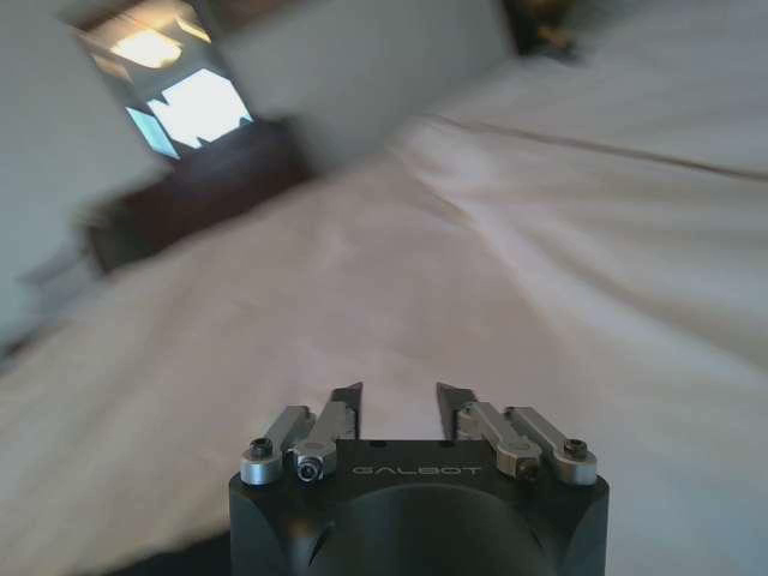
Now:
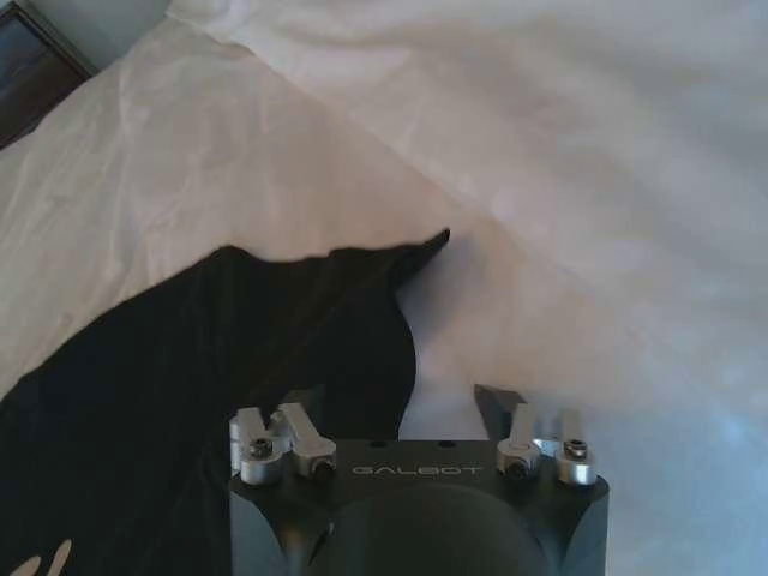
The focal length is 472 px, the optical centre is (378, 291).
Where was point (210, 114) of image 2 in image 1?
[408, 273]
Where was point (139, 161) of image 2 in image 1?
[326, 301]
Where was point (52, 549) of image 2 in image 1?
out of view
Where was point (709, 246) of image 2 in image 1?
out of view
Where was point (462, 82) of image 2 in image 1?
out of view
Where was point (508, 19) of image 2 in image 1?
out of view
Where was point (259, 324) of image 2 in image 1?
out of view
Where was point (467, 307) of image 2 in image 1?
out of view
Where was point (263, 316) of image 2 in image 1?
out of view
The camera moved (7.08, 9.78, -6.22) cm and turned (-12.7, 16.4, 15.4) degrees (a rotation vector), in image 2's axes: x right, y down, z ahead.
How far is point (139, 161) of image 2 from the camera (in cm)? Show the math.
In image 1: (326, 301)
Lens distortion: small
With the camera's turn undone = (326, 301) rotated by (12.7, -16.4, -15.4) degrees = (170, 227)
Shift in y = 227 - 161 = 66 px
Pixels from centre = 227 - 291 = -64 px
Depth = (focal length * move down - pixels from centre * move ahead) / shift = (472 * 9.78 - (-64) * (-6.22)) / 66 = (4616.16 - 398.08) / 66 = 4218.08 / 66 = 63.9 cm
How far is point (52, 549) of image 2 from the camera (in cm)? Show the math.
In image 1: out of view, so can't triangulate
Depth by eye: about 28.9 cm
